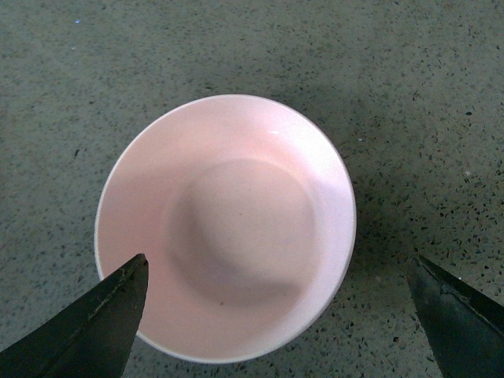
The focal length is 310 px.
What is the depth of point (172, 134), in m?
0.16
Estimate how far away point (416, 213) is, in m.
0.16
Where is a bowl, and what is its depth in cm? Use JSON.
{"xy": [229, 228], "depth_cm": 17.5}
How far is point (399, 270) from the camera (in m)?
0.16
